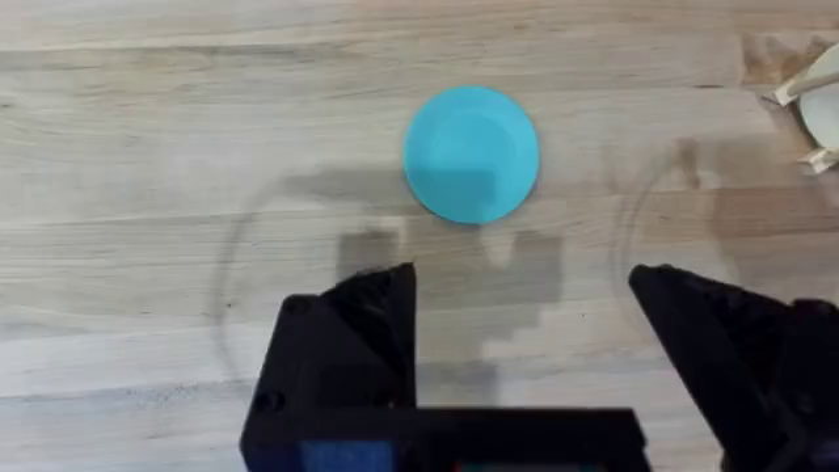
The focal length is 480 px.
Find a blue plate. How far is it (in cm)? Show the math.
Pixel: (469, 142)
Edges: (471, 87), (471, 223)
Size in pixels = 223 - 87 = 136 px
Actual size ≈ 11.4 cm
Distance = focal length · actual size / size in pixels = 480 · 11.4 / 136 = 40.2 cm
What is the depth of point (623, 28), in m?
0.415
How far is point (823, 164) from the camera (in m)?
0.417
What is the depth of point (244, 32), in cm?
39.1
